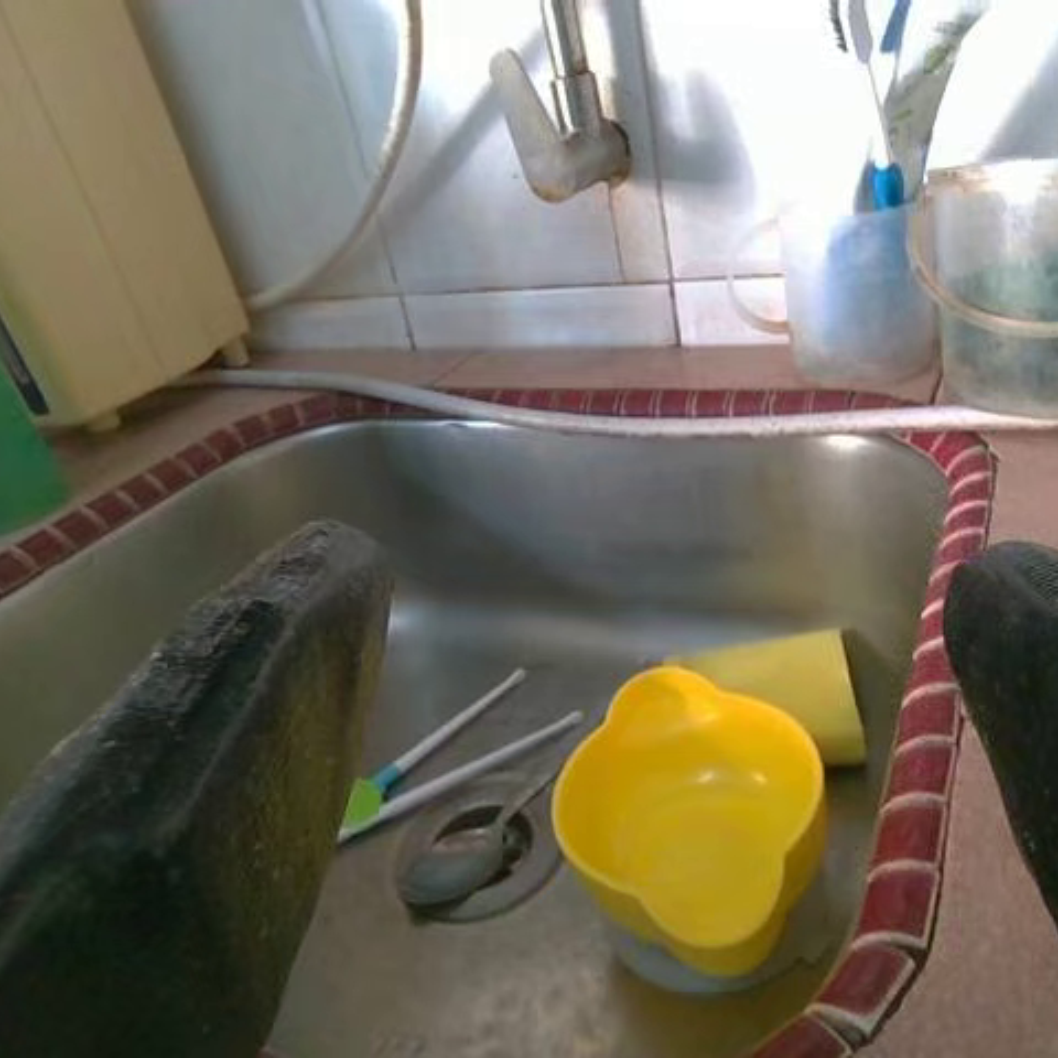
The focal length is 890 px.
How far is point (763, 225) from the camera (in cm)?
45.7
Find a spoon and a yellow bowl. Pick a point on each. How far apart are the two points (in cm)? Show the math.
Spoon: at (463, 860), depth: about 41.6 cm
Yellow bowl: at (688, 803), depth: about 37.5 cm
Difference across the image: about 11.0 cm
Depth difference = 41.6 - 37.5 = 4.1 cm
Distance = sqrt(difference across the image^2 + depth difference^2) = sqrt(11.0^2 + 4.1^2) = 11.7 cm
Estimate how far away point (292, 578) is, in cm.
8.2
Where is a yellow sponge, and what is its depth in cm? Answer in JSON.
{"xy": [796, 673], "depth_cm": 43.2}
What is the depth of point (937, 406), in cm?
36.1
